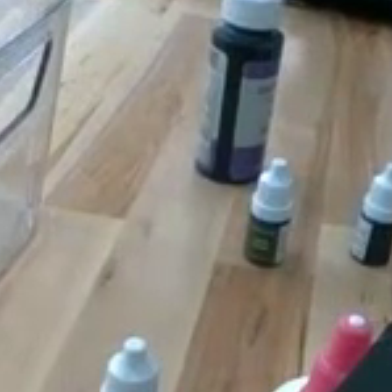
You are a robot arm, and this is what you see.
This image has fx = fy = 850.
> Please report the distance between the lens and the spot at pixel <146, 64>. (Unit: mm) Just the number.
556
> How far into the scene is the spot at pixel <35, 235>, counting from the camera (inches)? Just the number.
15.0
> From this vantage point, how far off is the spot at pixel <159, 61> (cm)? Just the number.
56.2
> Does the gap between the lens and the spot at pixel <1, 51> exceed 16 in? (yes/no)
no
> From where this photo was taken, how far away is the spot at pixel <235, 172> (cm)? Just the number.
43.2
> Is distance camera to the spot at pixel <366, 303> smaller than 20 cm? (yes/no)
no
